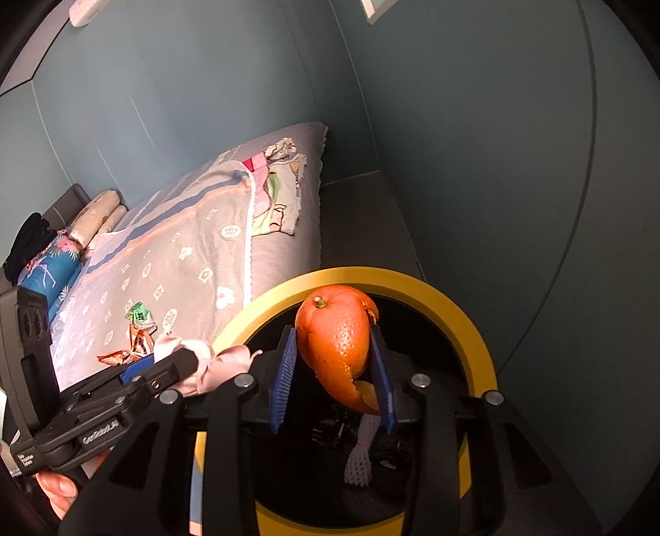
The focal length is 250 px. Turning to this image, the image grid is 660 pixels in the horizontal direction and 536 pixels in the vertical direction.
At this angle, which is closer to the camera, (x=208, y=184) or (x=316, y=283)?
(x=316, y=283)

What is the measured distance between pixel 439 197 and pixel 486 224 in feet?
0.76

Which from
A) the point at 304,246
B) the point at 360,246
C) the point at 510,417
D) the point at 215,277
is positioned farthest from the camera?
the point at 360,246

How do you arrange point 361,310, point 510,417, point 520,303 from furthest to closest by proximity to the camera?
point 520,303
point 361,310
point 510,417

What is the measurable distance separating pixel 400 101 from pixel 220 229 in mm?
575

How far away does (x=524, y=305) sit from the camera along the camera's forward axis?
23.6 centimetres

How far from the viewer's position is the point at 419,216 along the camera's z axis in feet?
2.65

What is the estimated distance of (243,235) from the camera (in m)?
0.50

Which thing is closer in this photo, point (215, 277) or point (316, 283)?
point (316, 283)

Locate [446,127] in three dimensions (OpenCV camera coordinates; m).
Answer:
(0.192, -0.235, 0.347)

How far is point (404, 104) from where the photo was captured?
1.794 feet

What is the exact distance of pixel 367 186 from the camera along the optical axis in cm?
150.7

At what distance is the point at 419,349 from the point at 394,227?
3.192 ft

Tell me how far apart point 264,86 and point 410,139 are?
3.713 feet

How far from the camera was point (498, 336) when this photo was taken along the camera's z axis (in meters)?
0.33

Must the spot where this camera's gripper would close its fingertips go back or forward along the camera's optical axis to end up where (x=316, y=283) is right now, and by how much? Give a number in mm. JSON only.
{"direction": "forward", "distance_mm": 146}

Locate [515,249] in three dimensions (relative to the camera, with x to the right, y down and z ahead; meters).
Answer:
(0.217, -0.021, 0.243)

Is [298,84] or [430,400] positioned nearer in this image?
[430,400]

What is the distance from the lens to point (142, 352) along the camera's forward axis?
35.8 centimetres

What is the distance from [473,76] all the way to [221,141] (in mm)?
1664

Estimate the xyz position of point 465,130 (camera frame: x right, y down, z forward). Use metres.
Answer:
(0.188, -0.193, 0.284)

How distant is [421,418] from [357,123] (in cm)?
163.7

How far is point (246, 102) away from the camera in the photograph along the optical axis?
127.1 centimetres

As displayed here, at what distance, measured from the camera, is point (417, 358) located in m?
0.25

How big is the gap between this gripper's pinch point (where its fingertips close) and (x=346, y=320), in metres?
0.02

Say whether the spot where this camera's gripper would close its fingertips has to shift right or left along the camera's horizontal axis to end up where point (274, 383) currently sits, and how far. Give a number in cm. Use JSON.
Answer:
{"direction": "left", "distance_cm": 2.1}

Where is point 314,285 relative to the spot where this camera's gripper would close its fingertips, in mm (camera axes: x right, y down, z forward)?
(-20, -16, 145)
